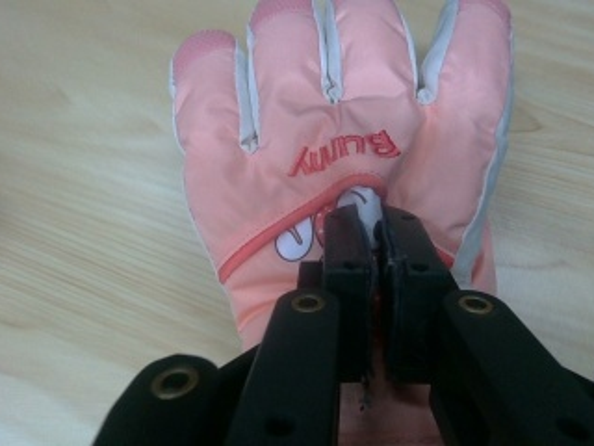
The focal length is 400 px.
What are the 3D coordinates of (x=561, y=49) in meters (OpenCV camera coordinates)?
(0.132, -0.087, 0.190)

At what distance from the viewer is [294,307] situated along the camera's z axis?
71 mm

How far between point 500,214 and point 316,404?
5.48 inches

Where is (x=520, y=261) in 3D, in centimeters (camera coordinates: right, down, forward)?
(8.8, 1.5, 15.3)

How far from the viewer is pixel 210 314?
153 mm

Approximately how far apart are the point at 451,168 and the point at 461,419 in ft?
0.25

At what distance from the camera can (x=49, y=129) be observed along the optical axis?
0.618ft

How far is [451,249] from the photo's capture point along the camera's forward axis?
0.362 ft

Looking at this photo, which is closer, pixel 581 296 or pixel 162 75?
pixel 581 296

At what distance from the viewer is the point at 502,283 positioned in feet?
0.49

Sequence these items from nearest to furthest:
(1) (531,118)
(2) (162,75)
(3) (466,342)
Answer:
(3) (466,342) < (1) (531,118) < (2) (162,75)

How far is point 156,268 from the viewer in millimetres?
161

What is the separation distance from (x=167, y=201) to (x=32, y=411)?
0.09 metres

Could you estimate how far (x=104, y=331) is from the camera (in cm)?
15.3

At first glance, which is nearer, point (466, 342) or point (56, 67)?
point (466, 342)

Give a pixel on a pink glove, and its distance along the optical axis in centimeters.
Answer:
(335,103), 13.5 centimeters

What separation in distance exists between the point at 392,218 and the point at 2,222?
16.1 cm

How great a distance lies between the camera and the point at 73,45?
0.682ft
